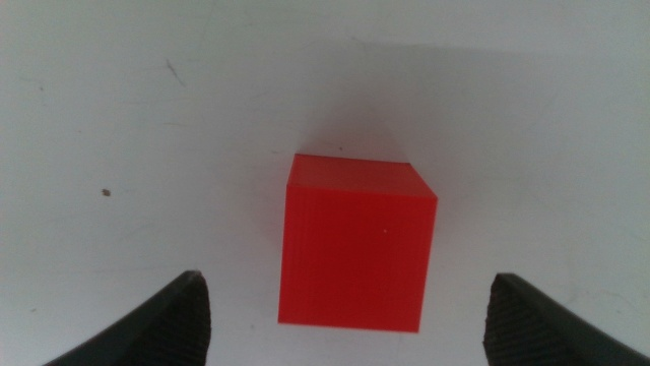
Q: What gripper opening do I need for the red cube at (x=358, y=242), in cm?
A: Approximately 4.8 centimetres.
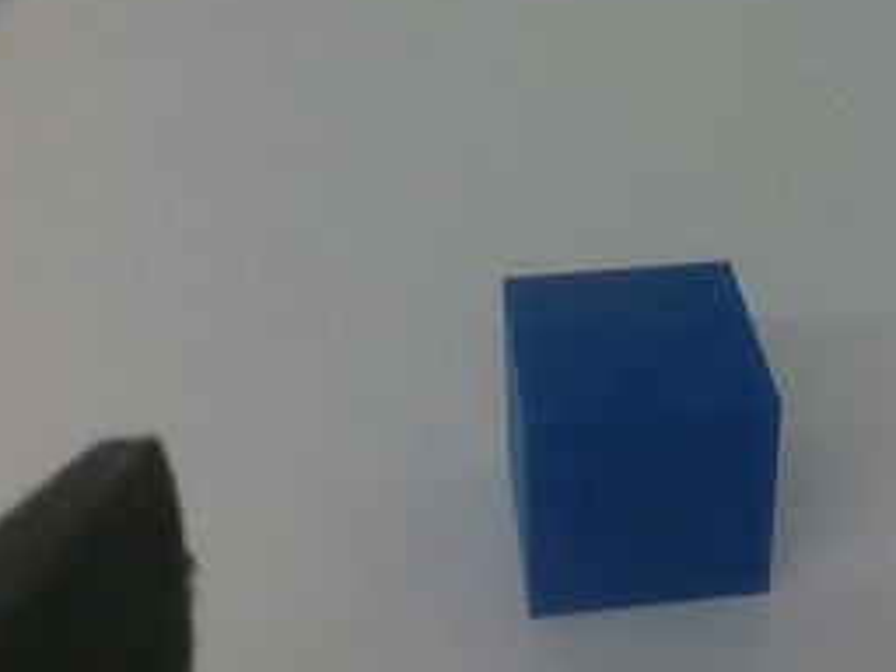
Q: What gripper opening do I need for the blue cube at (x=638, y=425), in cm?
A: Approximately 5.3 centimetres.
